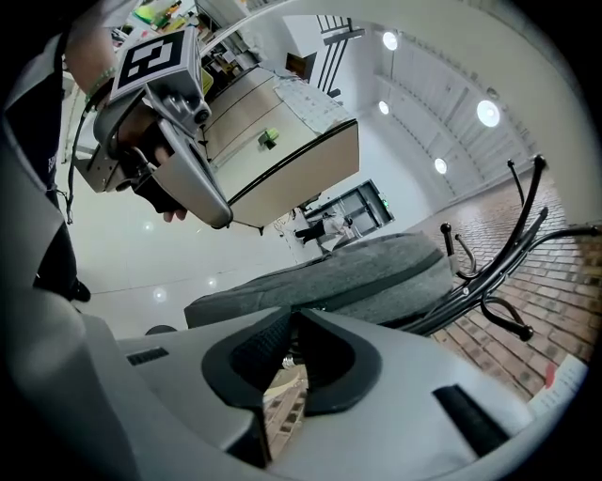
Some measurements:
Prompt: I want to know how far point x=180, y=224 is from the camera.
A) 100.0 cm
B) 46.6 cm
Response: A

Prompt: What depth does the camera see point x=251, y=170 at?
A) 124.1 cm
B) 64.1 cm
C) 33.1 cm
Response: A

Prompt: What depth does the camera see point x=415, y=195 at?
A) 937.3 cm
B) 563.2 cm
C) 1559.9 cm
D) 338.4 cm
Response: D

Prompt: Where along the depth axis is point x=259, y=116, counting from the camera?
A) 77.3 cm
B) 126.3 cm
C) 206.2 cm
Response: B

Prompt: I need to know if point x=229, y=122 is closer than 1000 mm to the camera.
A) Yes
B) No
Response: B

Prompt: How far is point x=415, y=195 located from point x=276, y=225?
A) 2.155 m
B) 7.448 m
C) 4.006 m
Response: C

